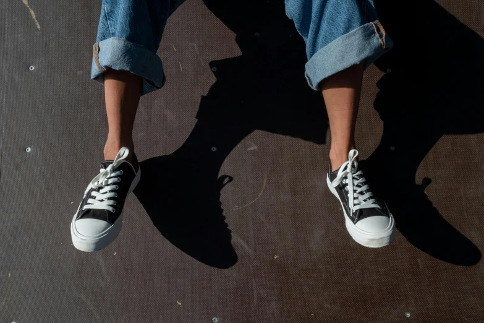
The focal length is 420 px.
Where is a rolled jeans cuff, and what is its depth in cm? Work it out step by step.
Position in the image: (348, 52)
Edge pixels: (305, 75), (386, 33)
Span in pixels = √((386 − 305)² + (75 − 33)²) = 91 px
Real span ≈ 17.9 cm
Depth = focal length × real span / span in pixels = 420 × 17.9 / 91 = 82.6 cm
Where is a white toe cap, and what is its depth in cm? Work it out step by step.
Position in the image: (91, 226)
Edge pixels: (75, 226), (110, 226)
Span in pixels = 110 − 75 = 35 px
Real span ≈ 7.4 cm
Depth = focal length × real span / span in pixels = 420 × 7.4 / 35 = 88.8 cm
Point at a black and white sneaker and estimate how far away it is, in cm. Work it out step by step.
Position in the image: (105, 203)
Edge pixels: (81, 250), (128, 151)
Span in pixels = √((128 − 81)² + (250 − 151)²) = 110 px
Real span ≈ 23.7 cm
Depth = focal length × real span / span in pixels = 420 × 23.7 / 110 = 90.5 cm
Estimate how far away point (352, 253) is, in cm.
100.6
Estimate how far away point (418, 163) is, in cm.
104.1
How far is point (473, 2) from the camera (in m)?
1.11
